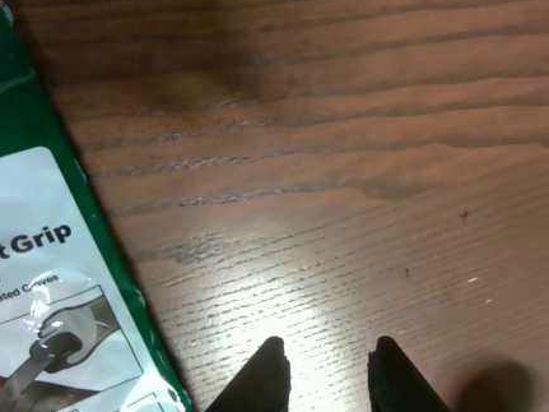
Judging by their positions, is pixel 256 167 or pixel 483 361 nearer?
pixel 256 167

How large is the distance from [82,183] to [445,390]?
0.650 ft

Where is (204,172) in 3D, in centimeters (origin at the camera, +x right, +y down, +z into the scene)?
(-2.5, -1.2, 15.8)

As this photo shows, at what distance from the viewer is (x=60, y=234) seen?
142 mm

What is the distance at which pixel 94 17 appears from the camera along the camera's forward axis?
5.51 inches

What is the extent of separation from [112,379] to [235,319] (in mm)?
49

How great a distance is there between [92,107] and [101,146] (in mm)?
13

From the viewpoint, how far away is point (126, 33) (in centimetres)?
14.3

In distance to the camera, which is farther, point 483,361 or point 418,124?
point 483,361

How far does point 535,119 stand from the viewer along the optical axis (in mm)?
179

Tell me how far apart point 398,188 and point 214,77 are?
3.41 inches

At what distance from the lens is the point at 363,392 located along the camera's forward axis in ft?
0.654

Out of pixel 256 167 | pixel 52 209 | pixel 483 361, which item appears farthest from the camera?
pixel 483 361

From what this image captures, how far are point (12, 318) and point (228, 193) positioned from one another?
0.265ft

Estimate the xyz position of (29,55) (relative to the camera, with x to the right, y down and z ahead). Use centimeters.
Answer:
(-7.4, -4.6, 13.8)

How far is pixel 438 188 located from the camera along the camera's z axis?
17.8 cm

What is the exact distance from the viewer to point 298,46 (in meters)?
0.153

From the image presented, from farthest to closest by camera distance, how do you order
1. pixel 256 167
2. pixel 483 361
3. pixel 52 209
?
pixel 483 361 → pixel 256 167 → pixel 52 209

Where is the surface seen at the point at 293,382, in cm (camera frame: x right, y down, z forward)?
(0.9, 8.1, 19.0)

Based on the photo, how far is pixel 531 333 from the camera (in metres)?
0.212

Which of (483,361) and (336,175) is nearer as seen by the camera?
(336,175)

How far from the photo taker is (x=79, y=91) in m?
0.145

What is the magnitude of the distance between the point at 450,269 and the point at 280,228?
87mm
